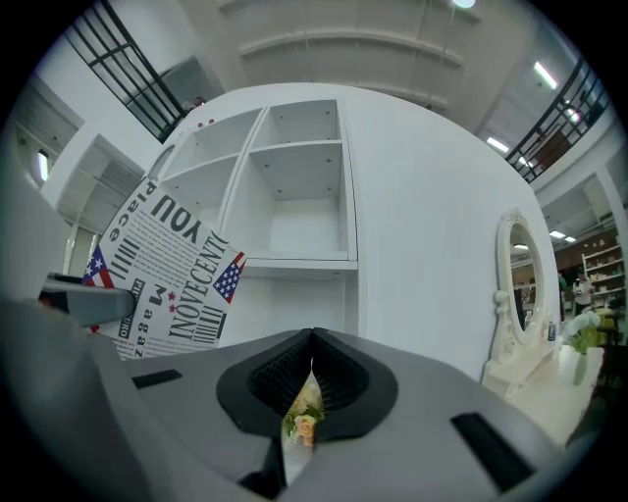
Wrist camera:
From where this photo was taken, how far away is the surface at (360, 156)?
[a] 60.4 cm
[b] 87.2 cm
[a] 60.4 cm
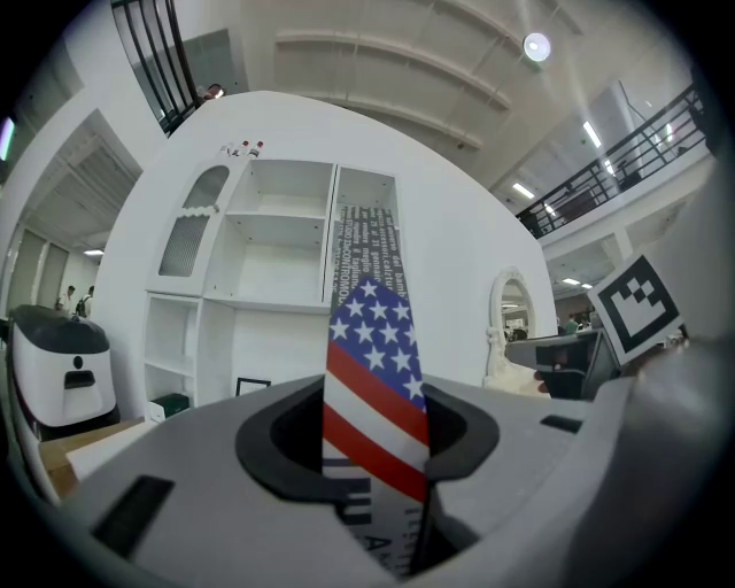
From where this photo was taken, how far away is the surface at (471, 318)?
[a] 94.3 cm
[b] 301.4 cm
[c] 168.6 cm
[a] 94.3 cm
